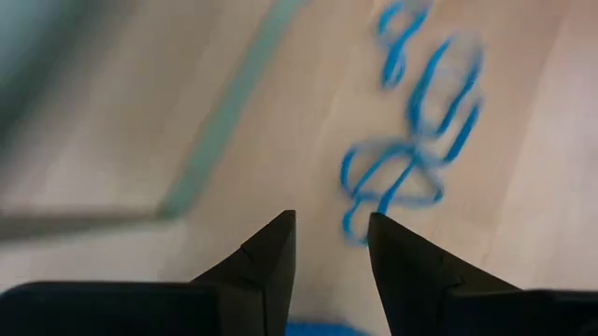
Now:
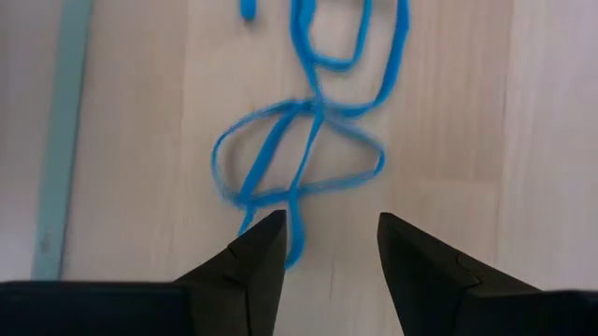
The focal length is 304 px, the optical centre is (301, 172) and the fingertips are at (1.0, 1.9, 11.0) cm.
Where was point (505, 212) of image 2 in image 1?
[490, 252]
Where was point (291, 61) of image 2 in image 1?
[400, 119]
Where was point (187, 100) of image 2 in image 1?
[328, 120]
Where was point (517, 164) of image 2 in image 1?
[502, 226]
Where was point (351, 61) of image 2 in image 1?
[437, 132]
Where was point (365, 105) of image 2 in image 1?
[438, 159]
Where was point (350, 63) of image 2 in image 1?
[436, 132]
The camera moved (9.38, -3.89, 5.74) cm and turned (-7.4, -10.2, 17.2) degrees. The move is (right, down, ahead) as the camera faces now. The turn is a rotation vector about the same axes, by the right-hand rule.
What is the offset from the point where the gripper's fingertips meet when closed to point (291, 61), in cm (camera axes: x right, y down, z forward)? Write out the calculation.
In image 1: (400, 119)
Lens distortion: small
Corrected for the turn = (400, 119) rotated by (7.4, 10.2, -17.2) degrees = (439, 33)
Shift in x = 439 - 291 = 148 px
Pixels from centre = 439 - 301 = 138 px
Depth = (focal length * move right - pixels from centre * move ahead) / shift = (304 * 9.38 - 138 * 5.74) / 148 = (2851.52 - 792.12) / 148 = 2059.4 / 148 = 13.9 cm
Right of the camera = (x - centre x) * depth / focal length = (291 - 301) * 13.9 / 304 = -0.5 cm
Down from the camera = (y - centre y) * depth / focal length = (61 - 172) * 13.9 / 304 = -5.1 cm
Offset = (right, down, depth) - fingertips = (-0.5, -5.1, 13.9) - (1.0, 1.9, 11.0) = (-1.5, -7.0, 2.9) cm
Between the fingers? no
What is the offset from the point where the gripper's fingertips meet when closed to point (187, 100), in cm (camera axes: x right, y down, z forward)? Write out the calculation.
In image 1: (328, 120)
Lens distortion: small
Corrected for the turn = (328, 120) rotated by (7.4, 10.2, -17.2) degrees = (361, 62)
Shift in x = 361 - 187 = 174 px
Pixels from centre = 361 - 301 = 60 px
Depth = (focal length * move right - pixels from centre * move ahead) / shift = (304 * 9.38 - 60 * 5.74) / 174 = (2851.52 - 344.4) / 174 = 2507.12 / 174 = 14.4 cm
Right of the camera = (x - centre x) * depth / focal length = (187 - 301) * 14.4 / 304 = -5.4 cm
Down from the camera = (y - centre y) * depth / focal length = (100 - 172) * 14.4 / 304 = -3.4 cm
Offset = (right, down, depth) - fingertips = (-5.4, -3.4, 14.4) - (1.0, 1.9, 11.0) = (-6.4, -5.3, 3.4) cm
Between the fingers? no
